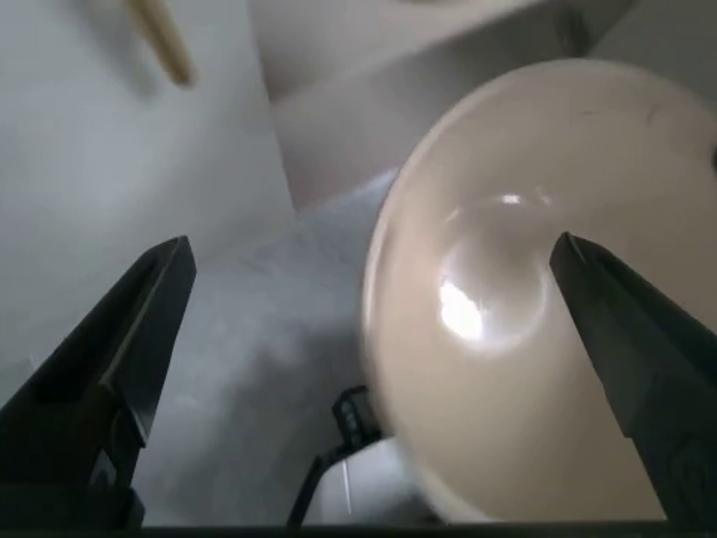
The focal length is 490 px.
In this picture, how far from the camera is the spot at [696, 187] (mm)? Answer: 168 millimeters.
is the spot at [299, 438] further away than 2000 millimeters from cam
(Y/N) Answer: N.
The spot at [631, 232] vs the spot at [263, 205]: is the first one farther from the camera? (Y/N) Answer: N.
